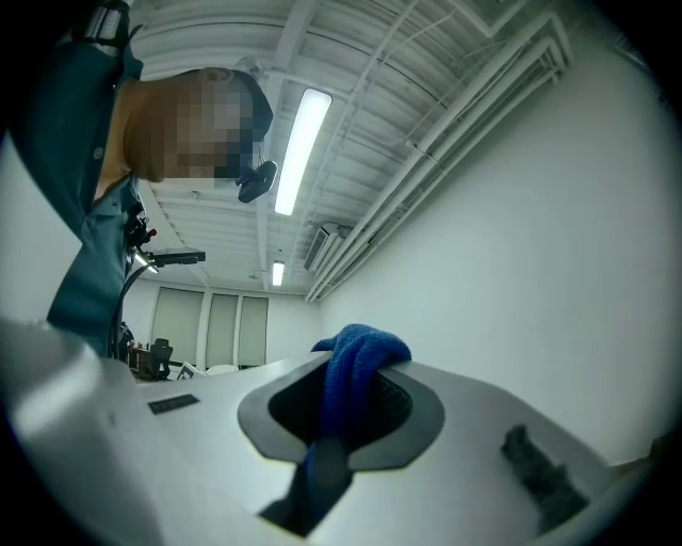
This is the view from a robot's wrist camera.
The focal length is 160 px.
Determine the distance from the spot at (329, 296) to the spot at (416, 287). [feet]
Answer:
Approx. 8.6 feet.
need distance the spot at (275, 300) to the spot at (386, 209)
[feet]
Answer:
Approx. 12.4 feet.
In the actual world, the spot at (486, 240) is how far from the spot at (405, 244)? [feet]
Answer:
Approx. 2.9 feet.
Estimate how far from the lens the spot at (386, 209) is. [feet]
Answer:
Approx. 5.2 feet.
